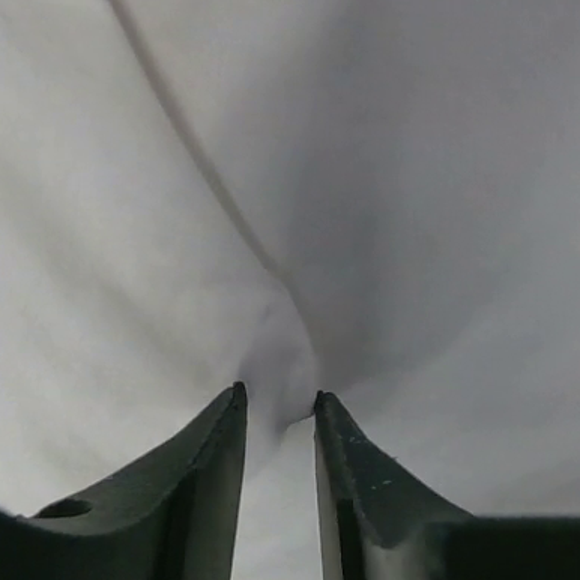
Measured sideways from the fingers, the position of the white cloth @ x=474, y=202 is 45 millimeters right.
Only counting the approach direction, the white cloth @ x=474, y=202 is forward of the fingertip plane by 28 millimeters.
